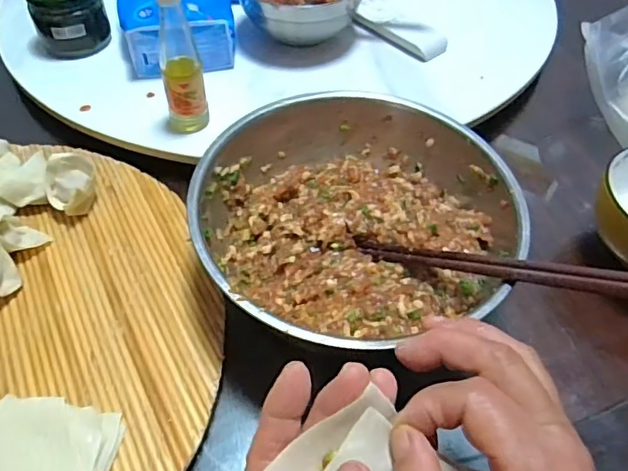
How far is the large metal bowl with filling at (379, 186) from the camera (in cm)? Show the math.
Edges: (188, 227), (531, 227)
True span ≈ 25.1 cm
Apparent span = 531 - 188 = 343 px
Focal length ≈ 540 px
Depth = focal length * true span / apparent span = 540 * 25.1 / 343 = 39.5 cm
